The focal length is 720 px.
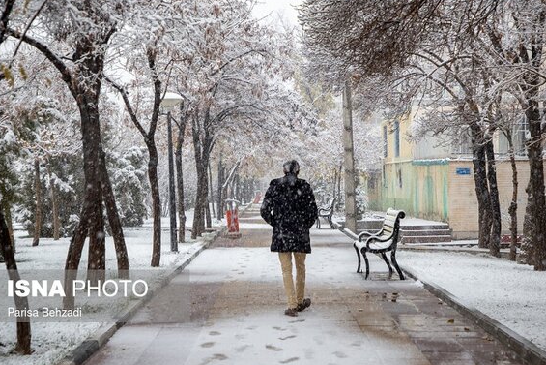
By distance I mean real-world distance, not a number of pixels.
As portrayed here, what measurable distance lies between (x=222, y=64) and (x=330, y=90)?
3585mm

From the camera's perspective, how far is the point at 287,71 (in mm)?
23830

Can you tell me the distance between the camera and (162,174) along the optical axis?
193ft

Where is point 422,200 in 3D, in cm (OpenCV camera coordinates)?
(751, 92, 3575)

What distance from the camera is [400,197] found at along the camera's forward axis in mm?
41998

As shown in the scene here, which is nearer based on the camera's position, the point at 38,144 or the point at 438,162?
the point at 38,144

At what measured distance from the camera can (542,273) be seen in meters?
13.8

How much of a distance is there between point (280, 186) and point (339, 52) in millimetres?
2304

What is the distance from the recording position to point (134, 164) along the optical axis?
111 ft

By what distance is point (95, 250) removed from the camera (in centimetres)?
1133

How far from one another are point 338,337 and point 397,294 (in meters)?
3.61

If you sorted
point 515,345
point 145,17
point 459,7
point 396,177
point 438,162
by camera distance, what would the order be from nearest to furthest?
point 515,345
point 145,17
point 459,7
point 438,162
point 396,177

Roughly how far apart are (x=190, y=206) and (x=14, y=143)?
54454mm

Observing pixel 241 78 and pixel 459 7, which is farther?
pixel 241 78

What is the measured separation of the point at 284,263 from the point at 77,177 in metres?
20.2

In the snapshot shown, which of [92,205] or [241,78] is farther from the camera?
[241,78]

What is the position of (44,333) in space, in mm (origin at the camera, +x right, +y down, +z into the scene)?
(-2580, 1705, 8143)

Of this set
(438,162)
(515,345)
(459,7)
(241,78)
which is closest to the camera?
(515,345)

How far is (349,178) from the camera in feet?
91.5

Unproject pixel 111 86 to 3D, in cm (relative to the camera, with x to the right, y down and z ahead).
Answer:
(-331, -197, 1473)

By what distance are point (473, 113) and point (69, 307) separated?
11.3m

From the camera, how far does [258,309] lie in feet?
33.5

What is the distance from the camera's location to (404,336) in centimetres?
827
